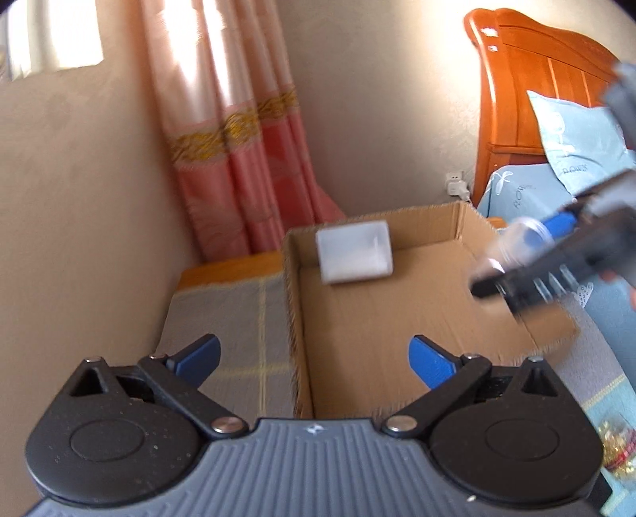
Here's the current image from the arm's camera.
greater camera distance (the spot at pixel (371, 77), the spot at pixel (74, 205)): the spot at pixel (371, 77)
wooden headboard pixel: (529, 76)
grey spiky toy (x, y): not in this picture
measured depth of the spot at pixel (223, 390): 275 millimeters
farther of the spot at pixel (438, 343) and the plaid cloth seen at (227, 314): the plaid cloth seen at (227, 314)
